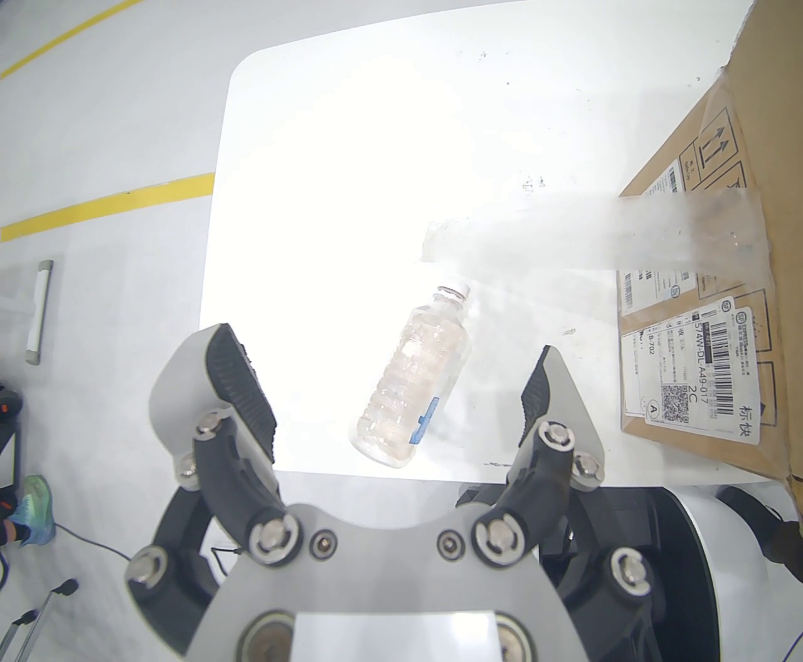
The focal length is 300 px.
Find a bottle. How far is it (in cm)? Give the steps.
Position in the image: (410, 382)
Edges: (374, 460), (466, 285)
Size in pixels = √((466 - 374)² + (460 - 285)²) = 198 px
Actual size ≈ 18.0 cm
Depth = focal length × actual size / size in pixels = 300 × 18.0 / 198 = 27.3 cm
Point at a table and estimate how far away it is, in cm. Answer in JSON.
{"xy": [352, 126], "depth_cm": 37.8}
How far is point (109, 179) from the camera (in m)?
1.262
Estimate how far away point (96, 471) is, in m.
1.068
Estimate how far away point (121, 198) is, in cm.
123.0
